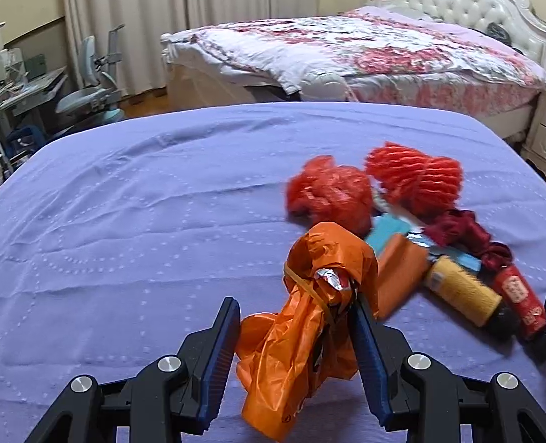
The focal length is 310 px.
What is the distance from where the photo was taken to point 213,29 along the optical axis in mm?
1206

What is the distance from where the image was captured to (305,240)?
115 mm

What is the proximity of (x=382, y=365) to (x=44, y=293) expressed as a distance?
0.241m

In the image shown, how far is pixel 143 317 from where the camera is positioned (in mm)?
174

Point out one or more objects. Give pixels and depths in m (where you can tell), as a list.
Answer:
- floral bed (364, 48)
- purple bed cover (89, 243): 0.228 m
- orange plastic bag (304, 333): 0.093 m
- desk (32, 91)

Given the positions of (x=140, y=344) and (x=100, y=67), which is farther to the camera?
(x=100, y=67)

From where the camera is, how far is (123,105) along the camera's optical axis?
247.0 centimetres

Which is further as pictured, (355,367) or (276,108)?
(276,108)

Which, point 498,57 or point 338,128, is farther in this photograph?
point 498,57

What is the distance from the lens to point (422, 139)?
0.335m

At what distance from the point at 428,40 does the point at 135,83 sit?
93.96 inches

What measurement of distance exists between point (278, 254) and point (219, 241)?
0.046 m

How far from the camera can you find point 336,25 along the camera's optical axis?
1.383 meters

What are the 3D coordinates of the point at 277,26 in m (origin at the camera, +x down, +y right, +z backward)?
(-1.036, 0.005, -1.394)

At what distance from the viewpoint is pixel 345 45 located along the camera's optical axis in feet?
2.659

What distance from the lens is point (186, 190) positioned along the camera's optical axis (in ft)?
0.906

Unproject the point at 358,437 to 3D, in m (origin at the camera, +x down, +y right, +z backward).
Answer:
(0.104, 0.040, -0.117)

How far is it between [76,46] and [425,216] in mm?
2816
